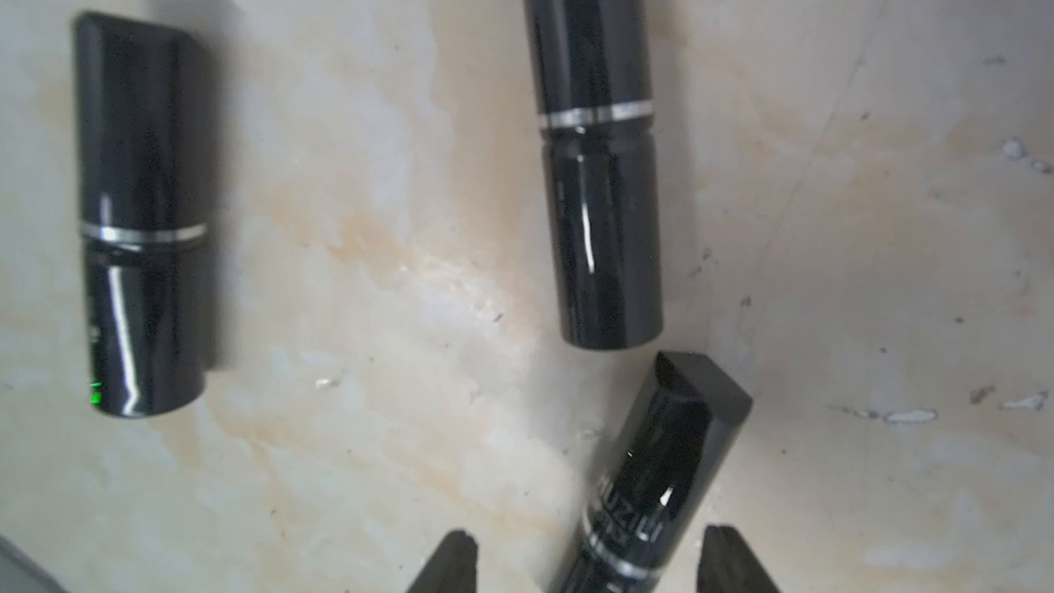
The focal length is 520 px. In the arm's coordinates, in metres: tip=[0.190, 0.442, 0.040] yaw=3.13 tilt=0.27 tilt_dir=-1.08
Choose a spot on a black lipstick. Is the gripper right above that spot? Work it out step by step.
Black lipstick: at (644, 512)
Spot straight below the gripper: (598, 488)
Gap right in the picture ≈ 0.009 m
Gap up in the picture ≈ -0.001 m
Picture right, in the arm's axes = (cos(yaw), sin(yaw)) = (cos(3.13), sin(3.13)) = (-1.000, 0.012)
Picture up, in the arm's axes = (-sin(yaw), cos(yaw)) = (-0.012, -1.000)
Move = gap right × picture right + gap up × picture up = 0.009 × (-1.000, 0.012) + (-0.001) × (-0.012, -1.000) = (-0.009, 0.001) m
Target = tip + move = (0.190, 0.442) + (-0.009, 0.001) = (0.181, 0.443) m
Length of the move = √((-0.009)² + 0.001²) = 0.009 m
Lined up (within 0.02 m)? 0.009 < 0.02, so yes
